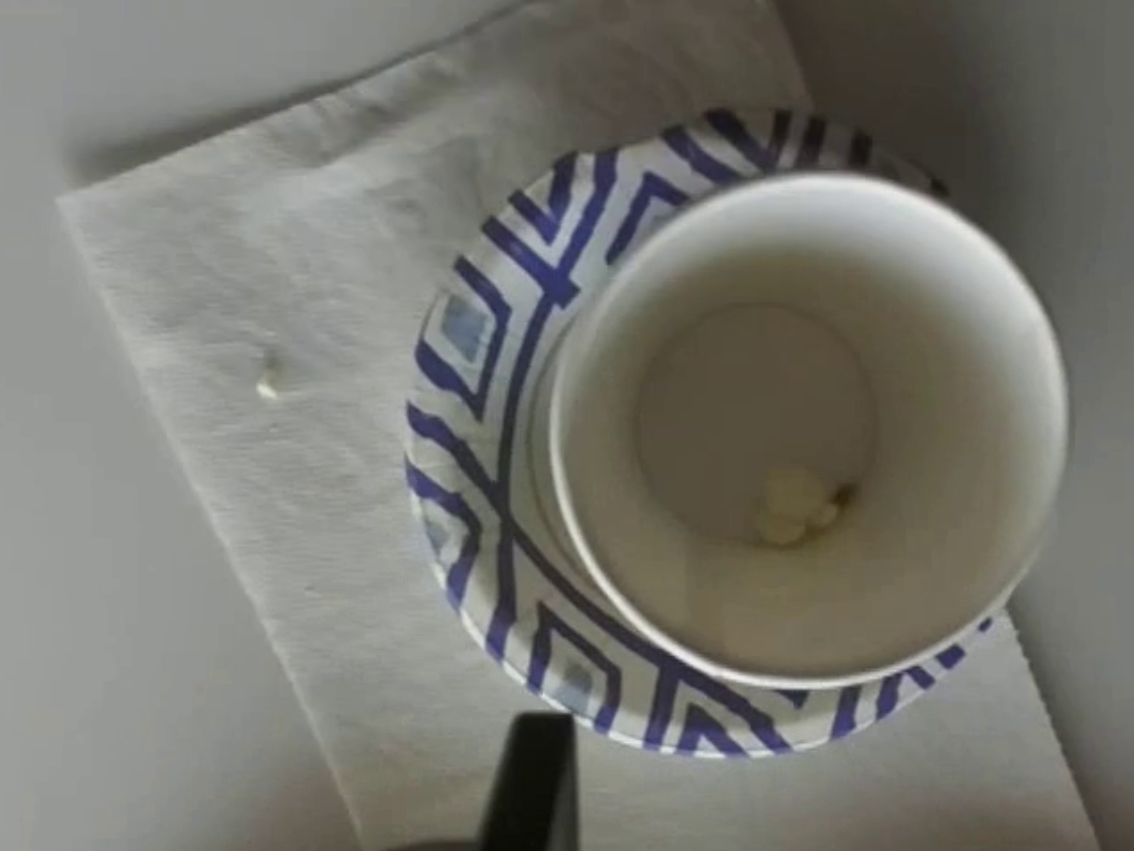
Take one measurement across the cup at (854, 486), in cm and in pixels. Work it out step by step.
True size ≈ 8.7 cm
Edges: (653, 235), (968, 628)
Apparent size = √((968 − 653)² + (628 − 235)²) = 504 px
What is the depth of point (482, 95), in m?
0.32
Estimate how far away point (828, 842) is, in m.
0.35
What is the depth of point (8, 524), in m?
0.33
